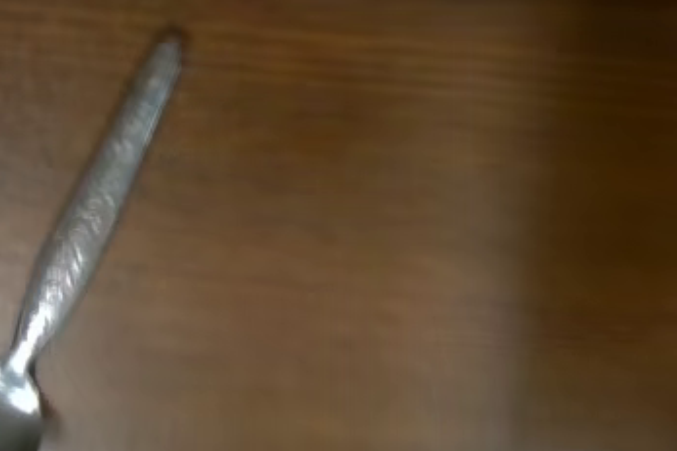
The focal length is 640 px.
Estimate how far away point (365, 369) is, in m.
0.153
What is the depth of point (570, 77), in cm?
12.3
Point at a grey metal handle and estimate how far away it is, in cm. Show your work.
Pixel: (69, 256)
Endpoints: (74, 191), (118, 213)
Apparent size = √((118 − 74)² + (213 − 191)²) = 49 px
Physical size ≈ 1.0 cm
Depth = focal length × physical size ÷ apparent size = 640 × 1.0 ÷ 49 = 13.1 cm
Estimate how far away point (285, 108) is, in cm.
12.7
